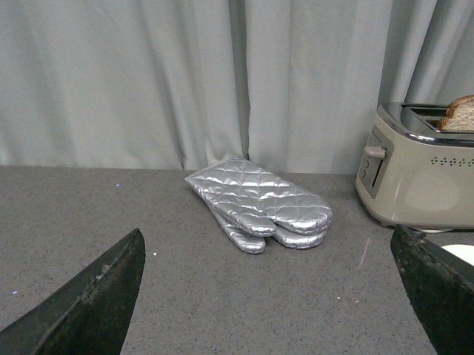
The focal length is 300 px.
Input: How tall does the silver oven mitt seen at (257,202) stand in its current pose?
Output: ~1.9 inches
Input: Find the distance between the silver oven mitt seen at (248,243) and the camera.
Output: ~18.6 inches
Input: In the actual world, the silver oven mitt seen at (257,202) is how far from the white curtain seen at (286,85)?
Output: ~9.1 inches
